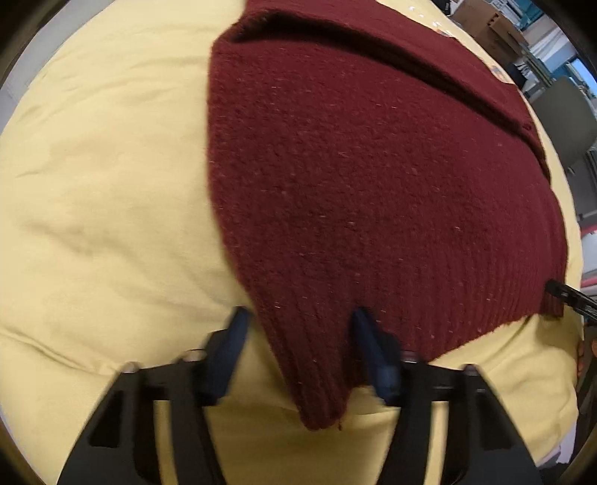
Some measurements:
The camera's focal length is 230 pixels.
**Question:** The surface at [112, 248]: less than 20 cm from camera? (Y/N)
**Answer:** Y

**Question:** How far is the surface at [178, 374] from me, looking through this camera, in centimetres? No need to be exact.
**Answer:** 6 cm or so.

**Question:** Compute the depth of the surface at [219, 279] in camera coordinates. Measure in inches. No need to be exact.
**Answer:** That's 4 in.

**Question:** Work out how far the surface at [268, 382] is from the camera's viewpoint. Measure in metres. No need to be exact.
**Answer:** I'd estimate 0.10 m.

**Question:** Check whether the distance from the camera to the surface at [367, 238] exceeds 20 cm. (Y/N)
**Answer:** N

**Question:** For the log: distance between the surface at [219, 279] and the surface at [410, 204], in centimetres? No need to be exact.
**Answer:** It's about 10 cm.

